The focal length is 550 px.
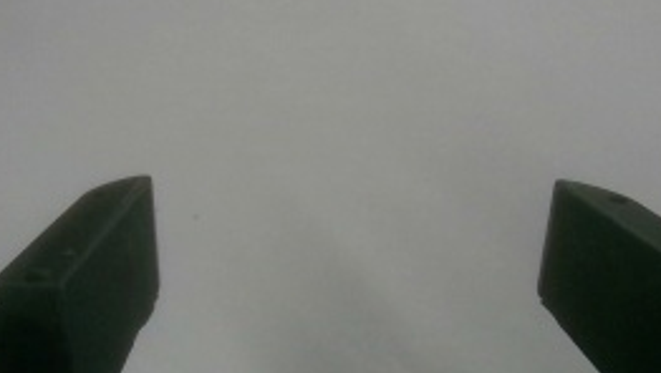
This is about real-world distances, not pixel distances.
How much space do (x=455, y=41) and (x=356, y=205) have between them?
104 millimetres

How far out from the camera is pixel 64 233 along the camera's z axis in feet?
0.246

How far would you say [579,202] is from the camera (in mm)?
90

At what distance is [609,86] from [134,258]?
0.226 metres

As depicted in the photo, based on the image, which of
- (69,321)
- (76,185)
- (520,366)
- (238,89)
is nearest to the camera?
(69,321)

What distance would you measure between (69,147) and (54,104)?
0.028 metres

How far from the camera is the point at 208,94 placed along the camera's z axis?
240 millimetres

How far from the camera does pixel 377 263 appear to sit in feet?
0.638

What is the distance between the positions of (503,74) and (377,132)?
0.067 meters

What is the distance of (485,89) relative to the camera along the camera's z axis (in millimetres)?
242

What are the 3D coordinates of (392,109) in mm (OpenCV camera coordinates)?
(26, -33, 236)

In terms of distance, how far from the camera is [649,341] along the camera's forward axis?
78 mm

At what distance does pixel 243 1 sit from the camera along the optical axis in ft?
0.908

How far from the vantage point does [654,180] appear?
0.216 metres

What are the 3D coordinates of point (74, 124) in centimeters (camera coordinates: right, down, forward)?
(-11.1, -2.7, 23.1)

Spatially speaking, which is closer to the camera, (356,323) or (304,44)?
(356,323)

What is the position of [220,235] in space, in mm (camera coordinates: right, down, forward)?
(-41, 18, 200)

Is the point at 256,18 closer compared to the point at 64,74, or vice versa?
the point at 64,74

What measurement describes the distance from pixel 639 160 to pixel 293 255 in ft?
0.462

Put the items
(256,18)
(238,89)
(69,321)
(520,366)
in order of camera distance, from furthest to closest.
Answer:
(256,18) > (238,89) > (520,366) > (69,321)

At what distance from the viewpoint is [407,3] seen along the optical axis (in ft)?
0.906

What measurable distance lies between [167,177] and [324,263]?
72 millimetres

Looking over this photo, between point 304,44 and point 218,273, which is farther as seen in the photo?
point 304,44
